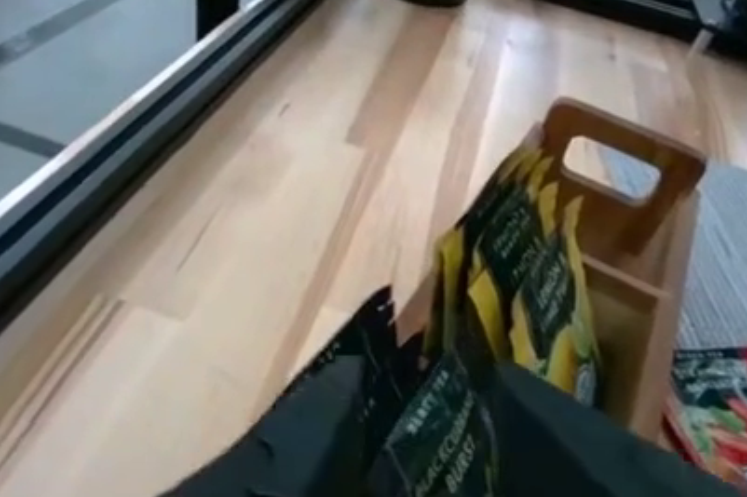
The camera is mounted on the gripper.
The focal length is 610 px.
From the hand camera, give the red strawberry tea sachet located at (742,429)'s vertical offset from the gripper centerline. I need it in inches. No need to be exact. 3 down
The red strawberry tea sachet located at (742,429) — how far ahead of the fingertips along the approach axis? I need it in inches. No need to be exact. Just the number. 4
teleop check: sideways distance from claw to the red strawberry tea sachet located at (742,429)? I need it in inches. No need to be exact. 5 to the right
